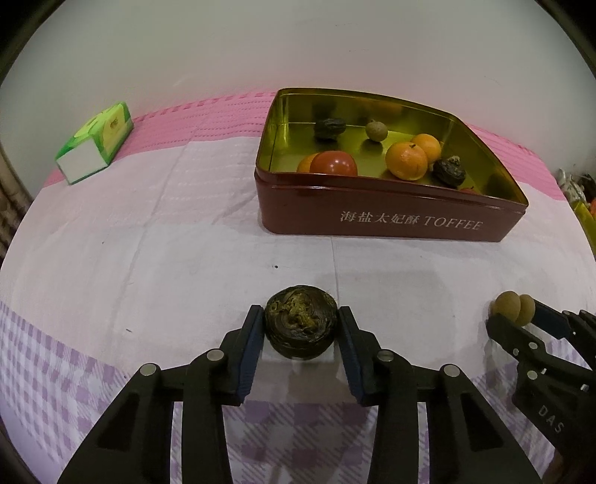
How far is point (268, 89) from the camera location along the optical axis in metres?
0.308

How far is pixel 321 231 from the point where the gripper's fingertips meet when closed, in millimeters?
56

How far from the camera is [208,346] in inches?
4.52

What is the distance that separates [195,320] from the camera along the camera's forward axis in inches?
4.83

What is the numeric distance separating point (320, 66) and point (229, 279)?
0.348 m

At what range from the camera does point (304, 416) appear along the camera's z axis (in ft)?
0.315

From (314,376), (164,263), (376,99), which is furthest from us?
(376,99)

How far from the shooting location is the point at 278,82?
29.9 centimetres

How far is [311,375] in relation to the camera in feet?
0.356

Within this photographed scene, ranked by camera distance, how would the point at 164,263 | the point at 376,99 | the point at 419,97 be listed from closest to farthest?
the point at 164,263, the point at 376,99, the point at 419,97

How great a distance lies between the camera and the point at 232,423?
9.1 centimetres

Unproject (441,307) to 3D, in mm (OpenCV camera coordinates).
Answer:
(94, 37, 128)

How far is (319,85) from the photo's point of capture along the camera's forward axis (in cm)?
30.4

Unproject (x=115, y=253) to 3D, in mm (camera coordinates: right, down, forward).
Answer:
(-153, 2, 146)

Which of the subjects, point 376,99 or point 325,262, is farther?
point 376,99

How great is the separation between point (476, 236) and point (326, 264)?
13.6 cm

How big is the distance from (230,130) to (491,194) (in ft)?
1.026

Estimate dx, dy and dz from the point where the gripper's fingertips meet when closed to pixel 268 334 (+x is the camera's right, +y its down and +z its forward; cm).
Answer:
(-1.5, 0.7, -2.1)

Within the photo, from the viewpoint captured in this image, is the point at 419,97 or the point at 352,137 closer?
the point at 352,137

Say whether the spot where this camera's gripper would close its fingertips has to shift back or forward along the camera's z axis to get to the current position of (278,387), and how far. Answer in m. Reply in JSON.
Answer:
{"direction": "back", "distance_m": 0.026}

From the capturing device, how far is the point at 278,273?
0.141 meters

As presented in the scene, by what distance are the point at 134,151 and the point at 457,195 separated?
14.45 inches

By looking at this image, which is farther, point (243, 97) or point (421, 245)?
point (243, 97)

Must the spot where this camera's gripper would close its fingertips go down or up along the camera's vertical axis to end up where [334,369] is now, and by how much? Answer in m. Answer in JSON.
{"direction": "down", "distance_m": 0.028}

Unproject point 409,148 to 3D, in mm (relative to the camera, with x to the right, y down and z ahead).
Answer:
(99, -92, 173)

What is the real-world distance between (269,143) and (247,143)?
0.069m

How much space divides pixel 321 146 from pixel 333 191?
0.126m
